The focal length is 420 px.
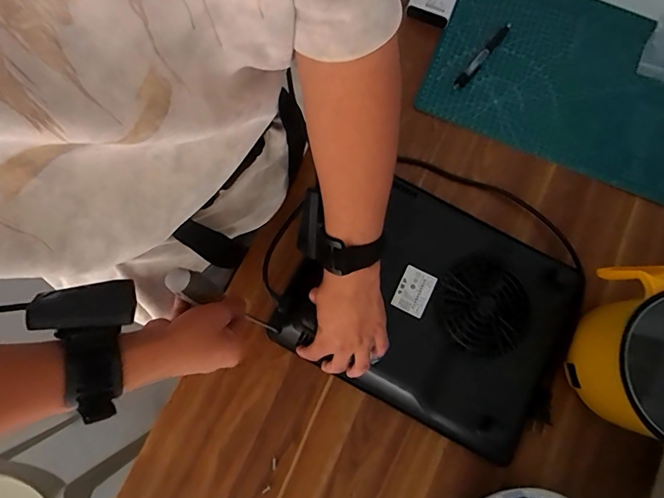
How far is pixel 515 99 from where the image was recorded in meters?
0.640

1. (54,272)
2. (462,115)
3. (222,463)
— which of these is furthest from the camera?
(462,115)

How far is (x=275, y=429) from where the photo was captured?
21.06 inches

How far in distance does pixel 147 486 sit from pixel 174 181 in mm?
415

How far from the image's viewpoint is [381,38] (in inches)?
9.67

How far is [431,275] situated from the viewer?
525 millimetres

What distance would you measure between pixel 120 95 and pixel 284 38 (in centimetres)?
10.9

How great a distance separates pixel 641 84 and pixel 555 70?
5.25 inches

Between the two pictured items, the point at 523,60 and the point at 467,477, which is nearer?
the point at 467,477

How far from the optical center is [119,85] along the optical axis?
218 millimetres

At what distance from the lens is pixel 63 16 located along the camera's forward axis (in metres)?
0.184

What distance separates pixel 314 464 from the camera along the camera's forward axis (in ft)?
1.727

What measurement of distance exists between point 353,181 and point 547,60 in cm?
53.9

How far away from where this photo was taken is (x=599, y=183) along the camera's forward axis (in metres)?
0.619

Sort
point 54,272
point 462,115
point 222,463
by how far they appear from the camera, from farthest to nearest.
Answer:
point 462,115 > point 222,463 > point 54,272

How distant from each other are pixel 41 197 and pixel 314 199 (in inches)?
8.57

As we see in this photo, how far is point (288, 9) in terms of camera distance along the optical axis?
0.242 metres

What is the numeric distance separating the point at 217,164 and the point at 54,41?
0.140 meters

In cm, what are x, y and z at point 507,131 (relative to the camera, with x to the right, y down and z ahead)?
(26.2, -17.5, 62.9)

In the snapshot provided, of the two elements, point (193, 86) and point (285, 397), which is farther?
point (285, 397)

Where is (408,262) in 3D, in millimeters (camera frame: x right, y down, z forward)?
(96, 17, 529)

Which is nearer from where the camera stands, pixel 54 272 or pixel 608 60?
pixel 54 272

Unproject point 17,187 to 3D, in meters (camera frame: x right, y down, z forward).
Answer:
(-0.166, -0.032, 0.222)
